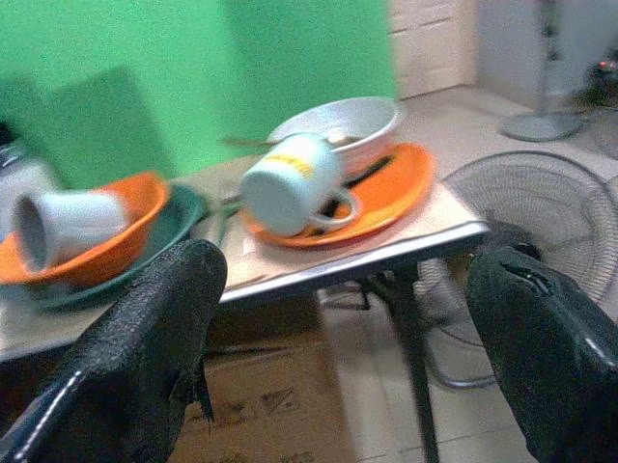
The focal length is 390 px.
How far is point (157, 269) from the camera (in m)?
0.078
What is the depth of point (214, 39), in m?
0.544
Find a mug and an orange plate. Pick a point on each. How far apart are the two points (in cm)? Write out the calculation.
Mug: pixel (296, 177), depth ≈ 34.2 cm
Orange plate: pixel (145, 193), depth ≈ 46.3 cm
Offset in the image plane ≈ 18.5 cm
Depth offset = 46.3 - 34.2 = 12.1 cm
Distance = sqrt(offset in the image plane^2 + depth offset^2) = sqrt(18.5^2 + 12.1^2) = 22.1 cm
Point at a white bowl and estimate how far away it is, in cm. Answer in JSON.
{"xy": [372, 120], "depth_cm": 49.2}
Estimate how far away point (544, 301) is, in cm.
7.0
